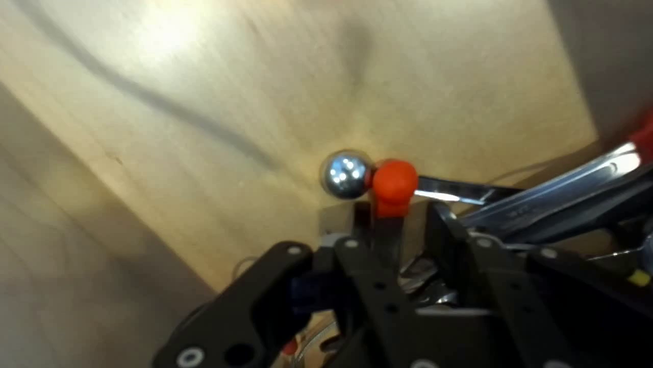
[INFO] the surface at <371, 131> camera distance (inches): 6.1
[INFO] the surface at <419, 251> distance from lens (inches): 6.9
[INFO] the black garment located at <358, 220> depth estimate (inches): not in the image
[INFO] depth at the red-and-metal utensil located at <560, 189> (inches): 6.0
